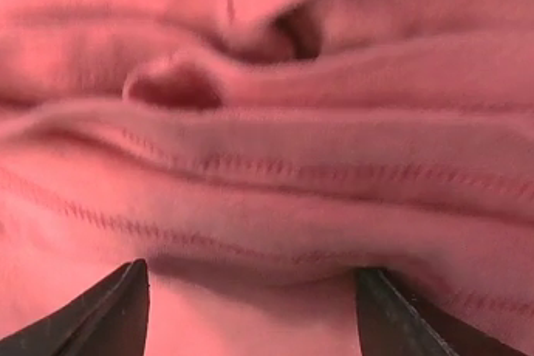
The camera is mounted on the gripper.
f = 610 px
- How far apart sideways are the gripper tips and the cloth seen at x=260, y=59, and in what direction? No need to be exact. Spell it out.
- Two millimetres right
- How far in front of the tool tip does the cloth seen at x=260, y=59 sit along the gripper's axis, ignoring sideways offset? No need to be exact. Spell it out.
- Twenty-five millimetres
